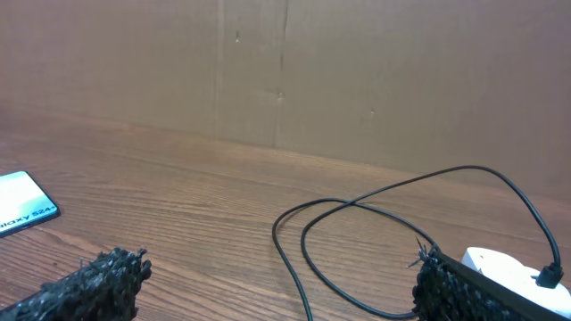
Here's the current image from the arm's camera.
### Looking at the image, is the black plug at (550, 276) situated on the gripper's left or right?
right

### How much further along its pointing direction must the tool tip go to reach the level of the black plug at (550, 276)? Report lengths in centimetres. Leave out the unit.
12.7

